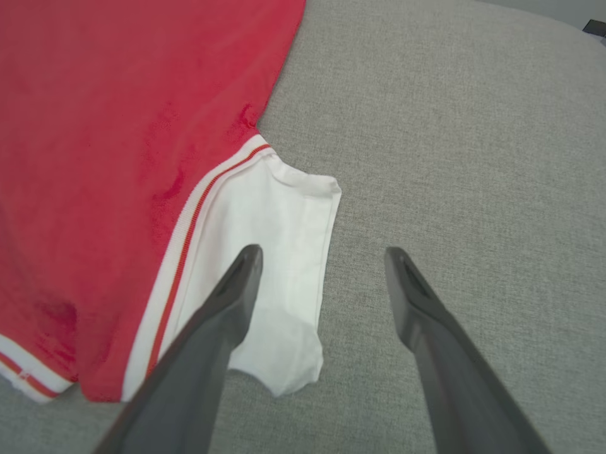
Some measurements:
far object pixel x=59, y=437 vs pixel x=441, y=181: Pixel x=441, y=181.
pixel x=274, y=106 z-depth: 22 centimeters.
pixel x=519, y=84 range from camera: 25 centimeters.
dist pixel x=331, y=26 to pixel x=59, y=437: 34 centimeters.
range pixel x=519, y=84 to pixel x=367, y=307: 24 centimeters.
lens-to-pixel x=367, y=307 distance: 17 centimeters.
lens-to-pixel x=331, y=26 distance: 27 centimeters.
